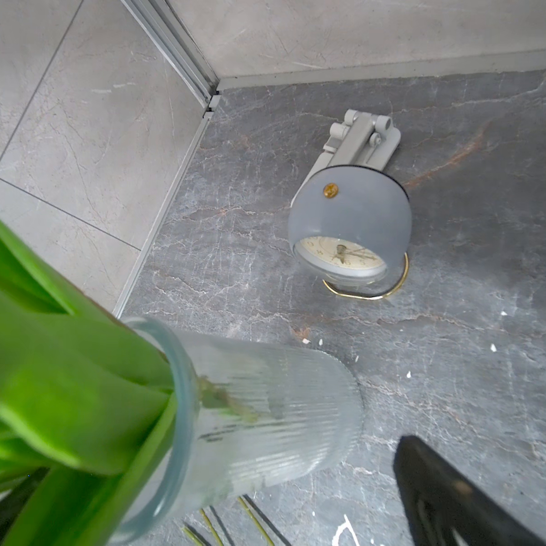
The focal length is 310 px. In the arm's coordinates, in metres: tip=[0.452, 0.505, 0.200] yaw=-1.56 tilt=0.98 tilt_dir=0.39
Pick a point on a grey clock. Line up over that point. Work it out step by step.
Grey clock: pixel (350, 226)
Spot straight below the gripper: (363, 431)
Offset right in the picture ≈ 0.026 m, ignoring height (the point only appears left of the landing spot because of the viewpoint)
Offset up in the picture ≈ 0.110 m
Picture right, in the arm's axes = (cos(yaw), sin(yaw)) = (cos(-1.56), sin(-1.56)) = (0.011, -1.000)
Picture up, in the arm's axes = (-sin(yaw), cos(yaw)) = (1.000, 0.011)
Move = offset right × picture right + offset up × picture up = 0.026 × (0.011, -1.000) + 0.110 × (1.000, 0.011) = (0.110, -0.025) m
Target = tip + move = (0.452, 0.505) + (0.110, -0.025) = (0.562, 0.480) m
Distance to move = √(0.110² + (-0.025)²) = 0.113 m
Lined up before the move (within 0.02 m)? 0.113 ≥ 0.02, so no
